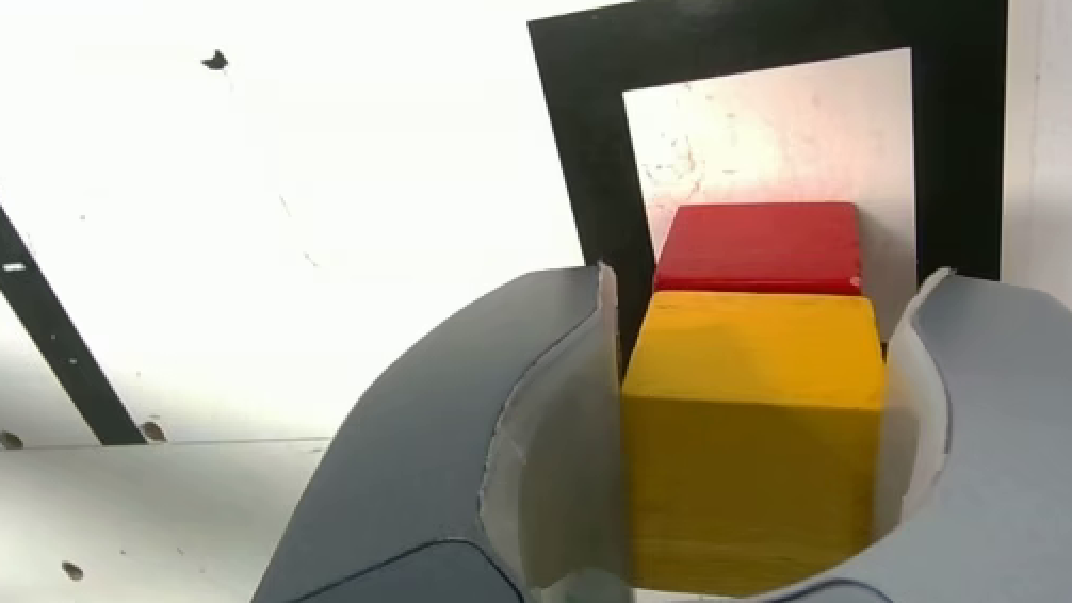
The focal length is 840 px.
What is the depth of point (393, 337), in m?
0.24
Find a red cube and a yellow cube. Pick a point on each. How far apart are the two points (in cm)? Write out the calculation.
Red cube: at (751, 246), depth ≈ 17.2 cm
Yellow cube: at (755, 393), depth ≈ 12.1 cm
Difference across the image ≈ 2.9 cm
Depth difference = 17.2 - 12.1 = 5.1 cm
Distance = √(difference across the image² + depth difference²) = √(2.9² + 5.1²) = 5.9 cm
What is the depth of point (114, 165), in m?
0.22
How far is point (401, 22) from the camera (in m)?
0.19
